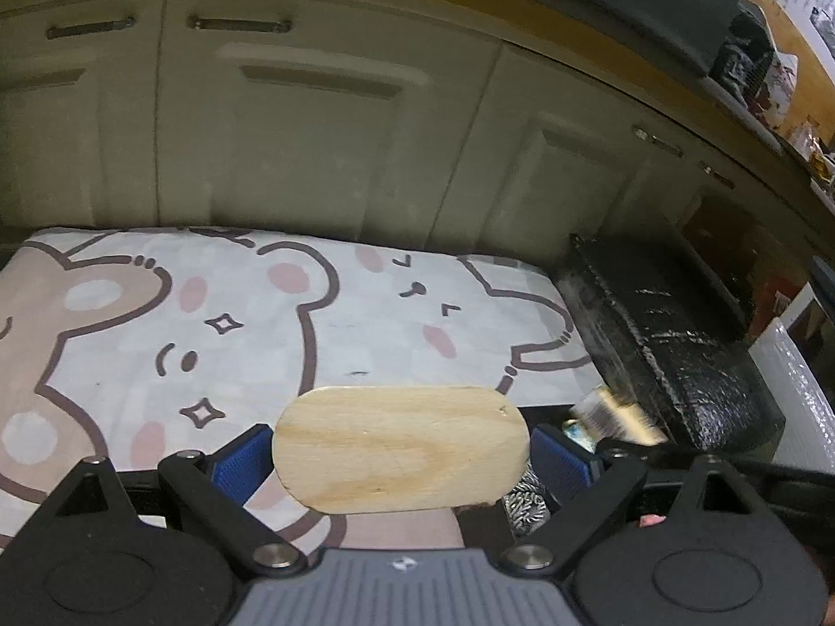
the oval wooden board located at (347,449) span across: 39 mm
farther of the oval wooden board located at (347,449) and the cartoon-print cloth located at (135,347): the cartoon-print cloth
